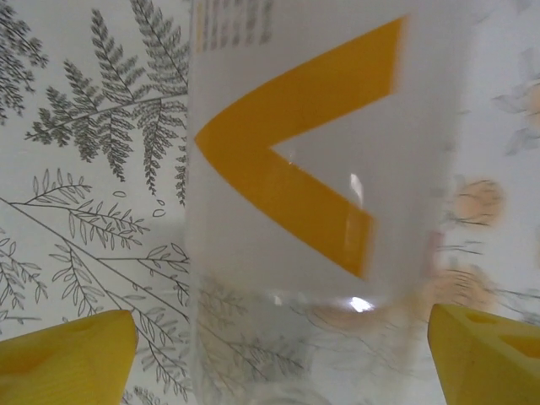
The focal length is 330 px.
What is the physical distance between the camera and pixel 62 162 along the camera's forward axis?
4.97 inches

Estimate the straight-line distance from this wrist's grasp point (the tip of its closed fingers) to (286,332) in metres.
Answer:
0.04

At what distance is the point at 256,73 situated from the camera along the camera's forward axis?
11.1 cm

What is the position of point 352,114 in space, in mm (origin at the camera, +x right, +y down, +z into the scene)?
(27, -31, 113)

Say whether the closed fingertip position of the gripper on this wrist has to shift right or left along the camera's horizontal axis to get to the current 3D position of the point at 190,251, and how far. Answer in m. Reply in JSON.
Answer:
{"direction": "left", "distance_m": 0.034}

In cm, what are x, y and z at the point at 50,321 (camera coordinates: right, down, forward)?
(-9.3, 4.9, 13.6)

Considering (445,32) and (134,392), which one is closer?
(445,32)

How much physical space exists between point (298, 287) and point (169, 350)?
2.40 inches

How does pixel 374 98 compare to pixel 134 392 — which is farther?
pixel 134 392

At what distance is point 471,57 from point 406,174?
4.7cm

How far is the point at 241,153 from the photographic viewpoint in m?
0.12

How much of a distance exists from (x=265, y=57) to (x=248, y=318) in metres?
0.10

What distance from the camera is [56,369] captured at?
6.4 centimetres

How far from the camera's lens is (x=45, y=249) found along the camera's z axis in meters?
0.13

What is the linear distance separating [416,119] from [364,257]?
0.176 feet

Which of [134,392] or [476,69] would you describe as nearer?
[476,69]

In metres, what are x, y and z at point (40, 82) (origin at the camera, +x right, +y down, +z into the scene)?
(-0.087, -0.045, 0.122)

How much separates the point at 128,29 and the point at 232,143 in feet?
0.19

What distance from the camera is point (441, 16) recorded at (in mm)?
115

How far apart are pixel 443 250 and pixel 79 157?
0.14 m

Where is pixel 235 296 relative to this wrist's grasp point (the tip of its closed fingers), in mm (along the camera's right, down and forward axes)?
(-17, 3, 38)

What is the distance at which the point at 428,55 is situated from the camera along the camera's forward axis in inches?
4.56

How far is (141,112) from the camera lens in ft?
0.40

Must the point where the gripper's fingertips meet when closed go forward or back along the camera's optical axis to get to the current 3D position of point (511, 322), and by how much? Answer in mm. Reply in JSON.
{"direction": "back", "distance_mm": 17}

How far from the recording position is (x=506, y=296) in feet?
0.42
